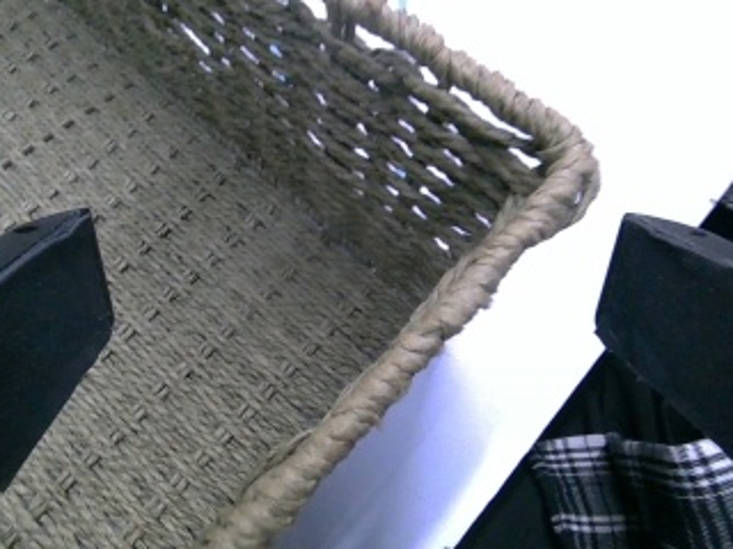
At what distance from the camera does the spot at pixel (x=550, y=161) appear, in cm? 9.4 centimeters
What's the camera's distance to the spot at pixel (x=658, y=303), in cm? 8.0 centimeters
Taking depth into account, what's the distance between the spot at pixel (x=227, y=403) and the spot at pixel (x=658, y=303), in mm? 144 millimeters
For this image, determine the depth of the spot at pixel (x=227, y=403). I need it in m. 0.179 meters
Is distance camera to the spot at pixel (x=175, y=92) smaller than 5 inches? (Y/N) N
